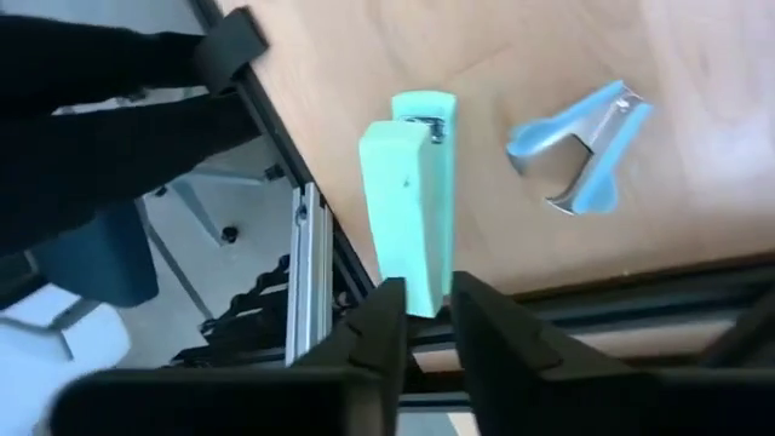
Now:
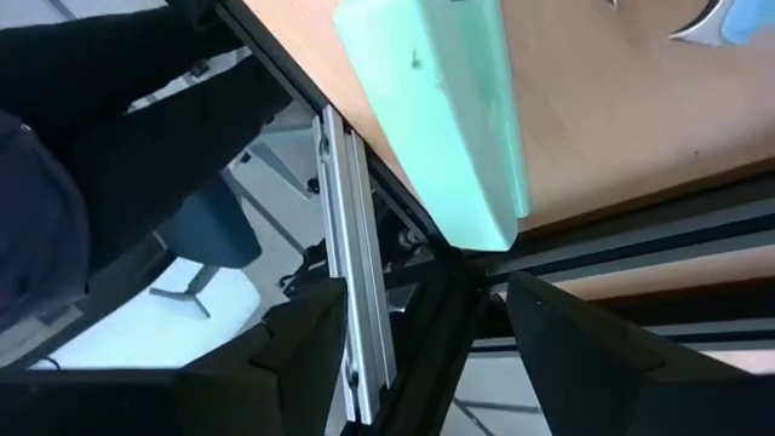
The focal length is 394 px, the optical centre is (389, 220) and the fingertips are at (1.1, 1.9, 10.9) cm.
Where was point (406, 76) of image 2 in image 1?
[397, 190]
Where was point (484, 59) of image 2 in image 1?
[440, 185]
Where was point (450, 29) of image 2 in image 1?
[428, 165]
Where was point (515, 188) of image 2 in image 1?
[444, 271]
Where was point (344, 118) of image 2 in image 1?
[321, 194]
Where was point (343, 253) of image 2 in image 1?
[303, 306]
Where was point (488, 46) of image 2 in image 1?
[444, 177]
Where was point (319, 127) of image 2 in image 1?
[298, 197]
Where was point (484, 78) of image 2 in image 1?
[438, 195]
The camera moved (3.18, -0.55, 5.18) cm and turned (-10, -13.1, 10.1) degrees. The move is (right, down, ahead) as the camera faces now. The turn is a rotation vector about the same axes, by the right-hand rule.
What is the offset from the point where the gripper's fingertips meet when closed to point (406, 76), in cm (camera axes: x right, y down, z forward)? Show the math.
Match in image 1: (397, 190)
Lens distortion: small
Corrected for the turn = (397, 190) rotated by (10, 13.1, -10.1) degrees = (478, 108)
Parallax in x = 478 − 406 = 72 px
Pixels from centre = 478 − 389 = 89 px
Depth = (focal length × move right − pixels from centre × move ahead) ÷ parallax = (394 × 3.18 − 89 × 5.18) ÷ 72 = (1252.92 − 461.02) ÷ 72 = 791.9 ÷ 72 = 11.0 cm
Right of the camera = (x − centre x) × depth ÷ focal length = (406 − 389) × 11.0 ÷ 394 = 0.5 cm
Down from the camera = (y − centre y) × depth ÷ focal length = (76 − 220) × 11.0 ÷ 394 = -4.0 cm
Offset = (right, down, depth) − fingertips = (0.5, -4.0, 11.0) − (1.1, 1.9, 10.9) = (-0.6, -5.9, 0.1) cm
Between the fingers? no
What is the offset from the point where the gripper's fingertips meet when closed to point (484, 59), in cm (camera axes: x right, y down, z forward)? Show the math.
Match in image 1: (440, 185)
Lens distortion: small
Corrected for the turn = (440, 185) rotated by (10, 13.1, -10.1) degrees = (525, 92)
Parallax in x = 525 − 484 = 41 px
Pixels from centre = 525 − 389 = 136 px
Depth = (focal length × move right − pixels from centre × move ahead) ÷ parallax = (394 × 3.18 − 136 × 5.18) ÷ 41 = (1252.92 − 704.48) ÷ 41 = 548.44 ÷ 41 = 13.4 cm
Right of the camera = (x − centre x) × depth ÷ focal length = (484 − 389) × 13.4 ÷ 394 = 3.2 cm
Down from the camera = (y − centre y) × depth ÷ focal length = (59 − 220) × 13.4 ÷ 394 = -5.5 cm
Offset = (right, down, depth) − fingertips = (3.2, -5.5, 13.4) − (1.1, 1.9, 10.9) = (2.1, -7.4, 2.5) cm
Between the fingers? no
